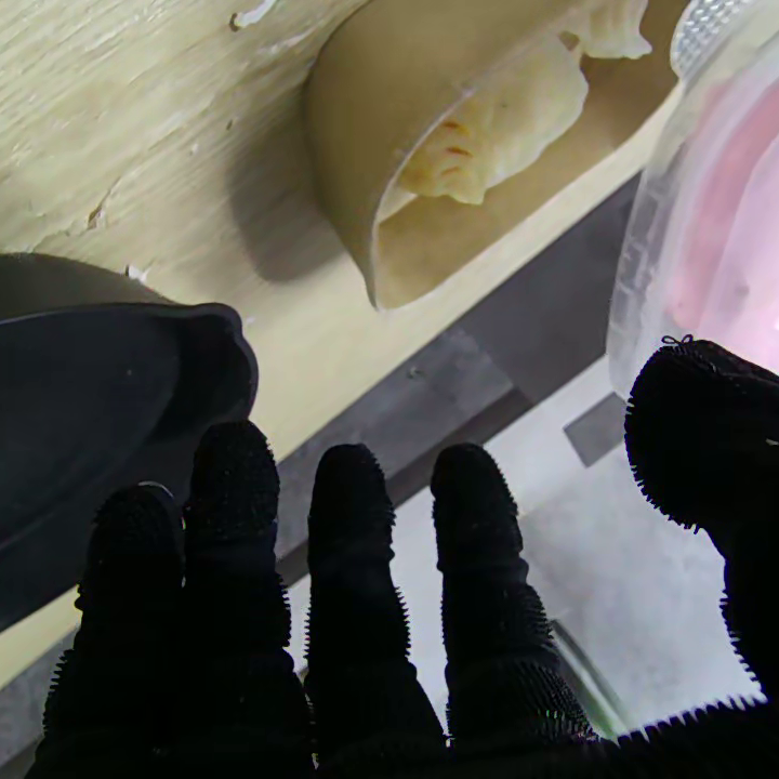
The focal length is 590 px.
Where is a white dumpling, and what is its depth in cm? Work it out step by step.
Pixel: (487, 142)
Edge pixels: (424, 195), (579, 63)
Span in the image = √((579 − 424)² + (195 − 63)²) = 204 px
True span ≈ 6.6 cm
Distance = focal length × true span / span in the image = 590 × 6.6 / 204 = 19.1 cm
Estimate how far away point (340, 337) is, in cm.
35.4
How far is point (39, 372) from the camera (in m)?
0.19
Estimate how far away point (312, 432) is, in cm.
47.8
